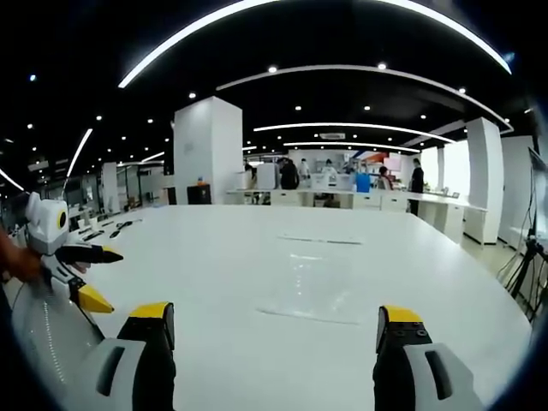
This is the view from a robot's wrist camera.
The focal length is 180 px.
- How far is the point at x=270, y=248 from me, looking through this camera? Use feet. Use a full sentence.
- From the viewpoint of this photo, the point at x=270, y=248 is 1.8 feet away.
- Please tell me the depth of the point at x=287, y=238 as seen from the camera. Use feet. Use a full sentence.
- In camera coordinates, the point at x=287, y=238 has a depth of 2.1 feet.
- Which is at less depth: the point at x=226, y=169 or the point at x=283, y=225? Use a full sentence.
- Of the point at x=283, y=225 and the point at x=226, y=169, the one nearer the lens is the point at x=283, y=225.
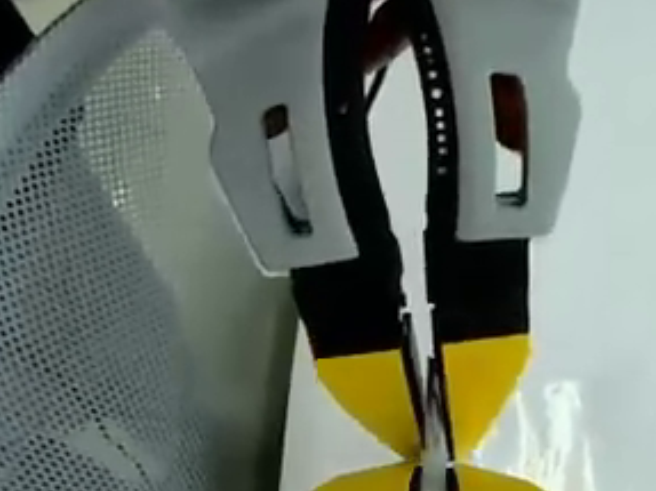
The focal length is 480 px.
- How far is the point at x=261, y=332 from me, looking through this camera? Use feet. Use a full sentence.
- From the viewpoint of this photo, the point at x=261, y=332 is 0.8 feet away.
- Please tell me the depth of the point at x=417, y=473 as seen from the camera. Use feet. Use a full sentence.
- In camera coordinates, the point at x=417, y=473 has a depth of 0.3 feet.
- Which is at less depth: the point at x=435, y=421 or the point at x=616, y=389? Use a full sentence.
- Of the point at x=616, y=389 and the point at x=435, y=421, the one nearer the lens is the point at x=435, y=421.
